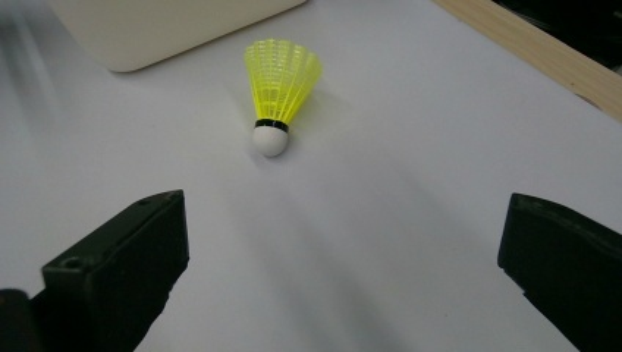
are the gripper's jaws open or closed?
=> open, holding nothing
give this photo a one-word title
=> shuttlecock
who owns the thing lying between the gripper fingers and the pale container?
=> can't tell from the photo
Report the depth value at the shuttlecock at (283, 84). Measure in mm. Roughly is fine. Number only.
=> 241
